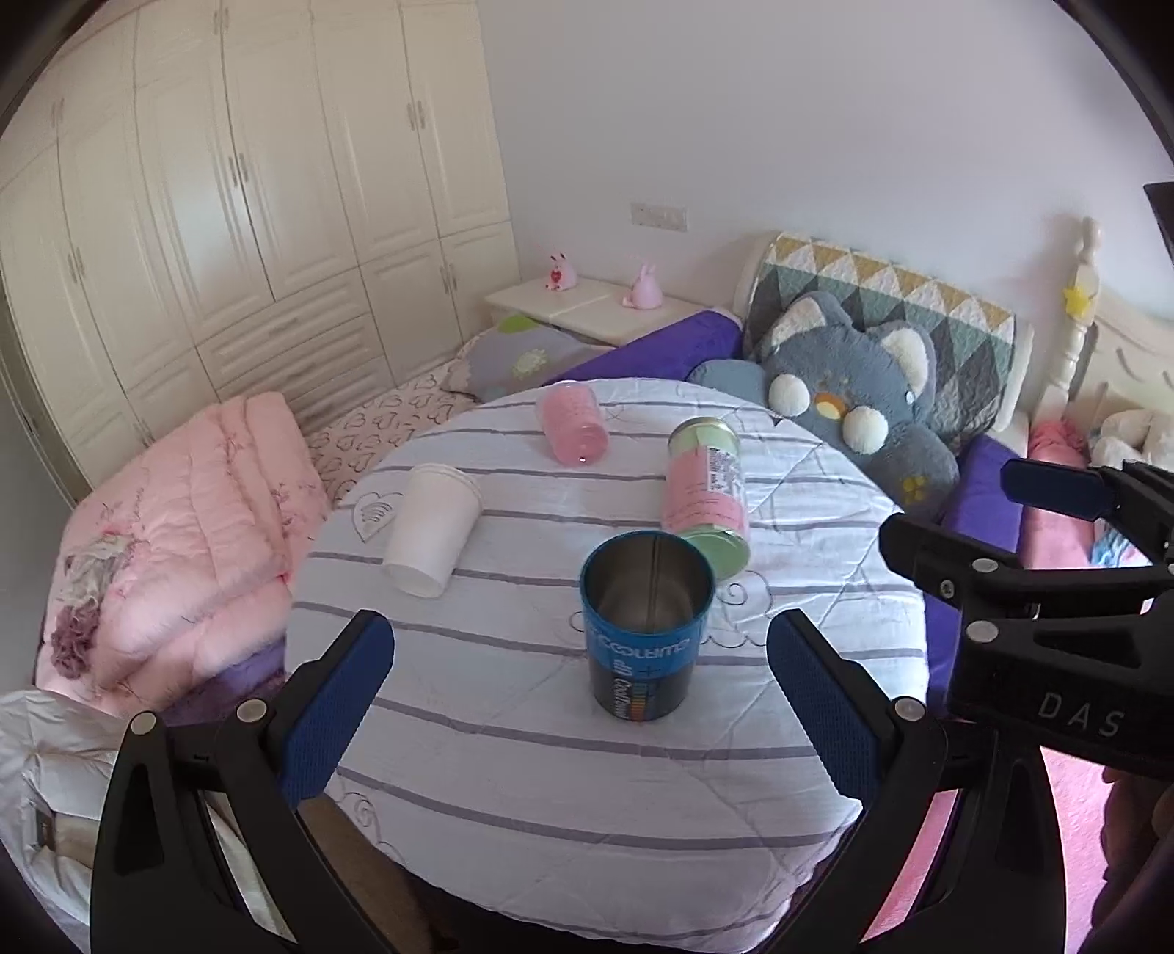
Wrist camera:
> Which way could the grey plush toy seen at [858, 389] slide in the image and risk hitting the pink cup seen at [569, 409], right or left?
Left.
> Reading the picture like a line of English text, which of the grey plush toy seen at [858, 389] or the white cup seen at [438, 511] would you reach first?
The white cup.
